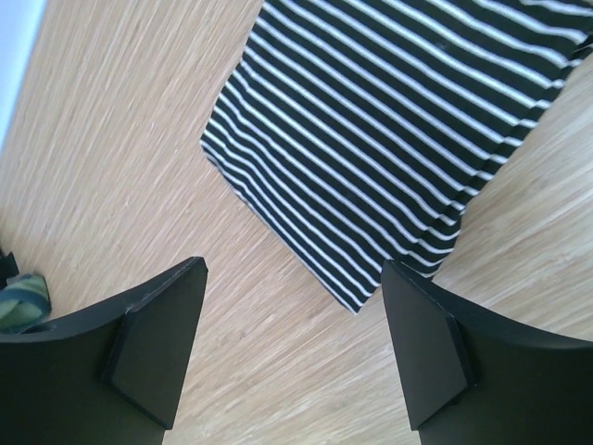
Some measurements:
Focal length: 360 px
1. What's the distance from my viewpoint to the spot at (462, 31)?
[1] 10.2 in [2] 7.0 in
[2]
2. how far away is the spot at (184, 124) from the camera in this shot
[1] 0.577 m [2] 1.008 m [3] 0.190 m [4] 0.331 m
[4]
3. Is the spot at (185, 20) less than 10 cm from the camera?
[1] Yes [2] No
[2]
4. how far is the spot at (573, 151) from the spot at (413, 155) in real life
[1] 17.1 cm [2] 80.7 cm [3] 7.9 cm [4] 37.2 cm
[3]
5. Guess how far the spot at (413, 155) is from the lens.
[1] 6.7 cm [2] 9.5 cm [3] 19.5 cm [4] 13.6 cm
[3]
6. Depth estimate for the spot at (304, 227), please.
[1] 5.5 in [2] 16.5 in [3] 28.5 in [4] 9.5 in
[4]
